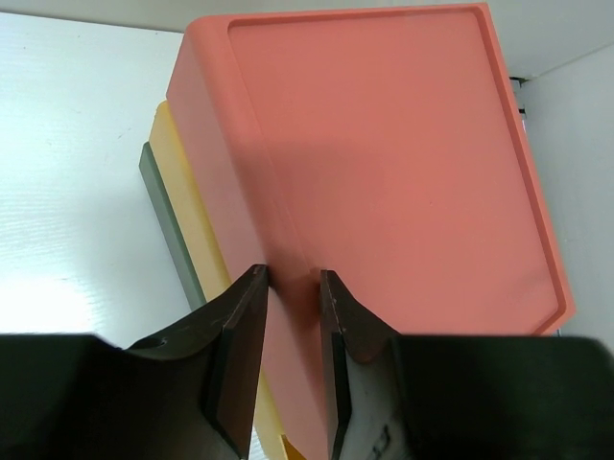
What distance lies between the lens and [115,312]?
1.005 feet

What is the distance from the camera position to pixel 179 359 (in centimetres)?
5.3

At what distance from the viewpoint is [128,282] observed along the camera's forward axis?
313 mm

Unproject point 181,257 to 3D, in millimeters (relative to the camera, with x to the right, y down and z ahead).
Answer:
(-100, 19, 300)

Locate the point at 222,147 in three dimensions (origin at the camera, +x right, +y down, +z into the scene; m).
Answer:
(-0.032, -0.032, 0.141)

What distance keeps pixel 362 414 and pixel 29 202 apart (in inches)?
12.69

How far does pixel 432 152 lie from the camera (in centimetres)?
18.5

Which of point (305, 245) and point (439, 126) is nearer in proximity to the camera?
point (305, 245)

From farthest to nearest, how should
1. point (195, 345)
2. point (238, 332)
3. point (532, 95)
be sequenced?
1. point (532, 95)
2. point (238, 332)
3. point (195, 345)

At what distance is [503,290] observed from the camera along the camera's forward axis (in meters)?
0.204

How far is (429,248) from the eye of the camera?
0.588 ft

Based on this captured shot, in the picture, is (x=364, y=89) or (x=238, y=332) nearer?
(x=238, y=332)

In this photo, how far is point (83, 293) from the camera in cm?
29.7

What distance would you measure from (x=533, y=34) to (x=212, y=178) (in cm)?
51.5

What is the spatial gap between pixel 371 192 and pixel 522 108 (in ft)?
2.080

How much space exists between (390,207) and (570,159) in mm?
617

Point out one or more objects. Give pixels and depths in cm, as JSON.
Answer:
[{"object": "coral-topped drawer box", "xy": [384, 163], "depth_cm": 17.0}]

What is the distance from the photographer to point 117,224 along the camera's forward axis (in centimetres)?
31.3
